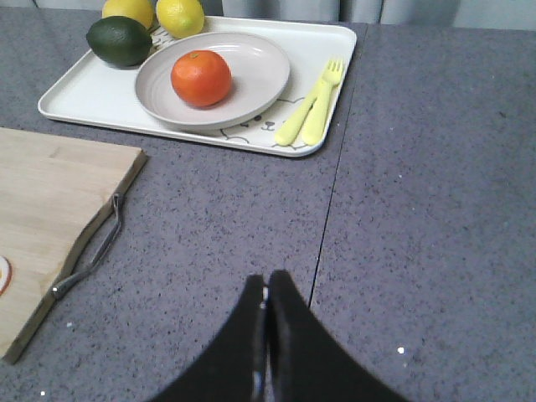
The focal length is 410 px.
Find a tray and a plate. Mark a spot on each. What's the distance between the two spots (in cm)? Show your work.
Tray: at (94, 94), depth ≈ 55.4 cm
Plate: at (260, 66), depth ≈ 56.3 cm
Difference across the image ≈ 22.5 cm
Depth difference = 56.3 - 55.4 = 0.9 cm
Distance = √(difference across the image² + depth difference²) = √(22.5² + 0.9²) = 22.5 cm
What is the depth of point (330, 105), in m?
0.49
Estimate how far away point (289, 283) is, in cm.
10.5
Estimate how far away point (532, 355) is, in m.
0.31
